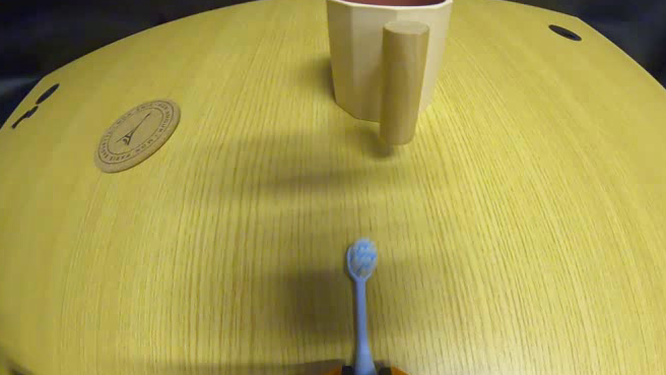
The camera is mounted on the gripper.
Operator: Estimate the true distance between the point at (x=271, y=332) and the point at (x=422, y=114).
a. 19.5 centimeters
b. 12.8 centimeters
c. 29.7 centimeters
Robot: a. 19.5 centimeters
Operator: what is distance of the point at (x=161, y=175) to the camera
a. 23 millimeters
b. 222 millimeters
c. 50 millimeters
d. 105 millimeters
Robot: b. 222 millimeters
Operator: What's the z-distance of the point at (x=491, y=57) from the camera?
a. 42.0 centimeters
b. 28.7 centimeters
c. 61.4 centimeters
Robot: b. 28.7 centimeters
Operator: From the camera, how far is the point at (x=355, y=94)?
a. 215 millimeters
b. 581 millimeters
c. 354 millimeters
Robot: a. 215 millimeters
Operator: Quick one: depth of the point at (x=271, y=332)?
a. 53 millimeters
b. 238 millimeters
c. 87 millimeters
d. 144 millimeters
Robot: d. 144 millimeters
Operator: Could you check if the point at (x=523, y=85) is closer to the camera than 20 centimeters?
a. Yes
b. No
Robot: b. No
